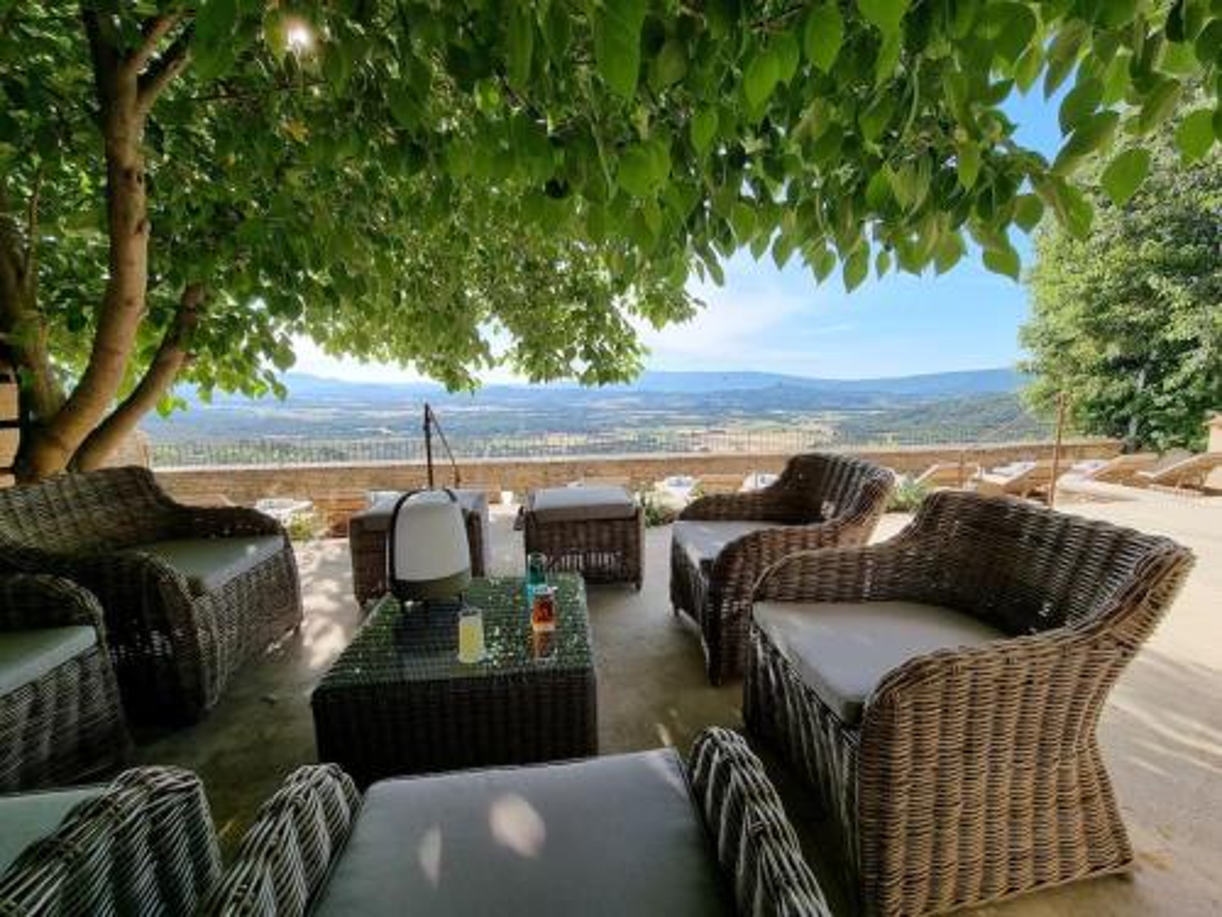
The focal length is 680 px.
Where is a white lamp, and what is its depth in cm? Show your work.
Pixel: (428, 548)
Edges: (426, 492), (428, 600)
Size in the image = sqrt((428 - 426)**2 + (600 - 492)**2) = 108 px
True size ~ 37.0 cm
Distance = focal length * true size / size in the image = 680 * 37.0 / 108 = 233.0 cm
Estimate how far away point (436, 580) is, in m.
2.332
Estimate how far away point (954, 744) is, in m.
1.922
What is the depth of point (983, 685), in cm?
190.6
